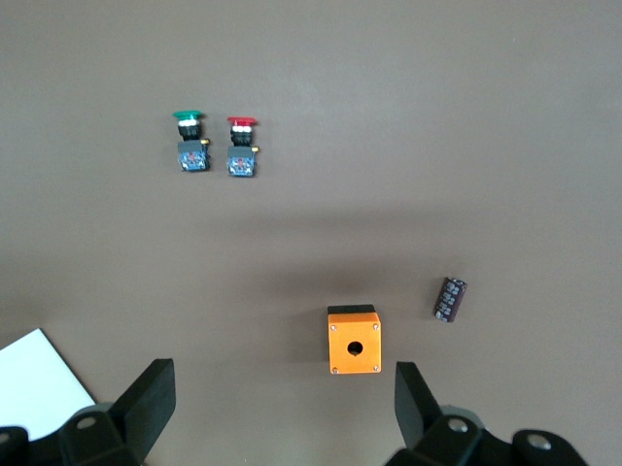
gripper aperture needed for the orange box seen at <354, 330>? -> 2.8 in.
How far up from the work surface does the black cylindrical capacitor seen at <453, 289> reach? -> 1.1 in.
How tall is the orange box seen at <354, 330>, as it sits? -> 2.4 in.
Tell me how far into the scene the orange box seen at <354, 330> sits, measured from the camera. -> 20.6 in.
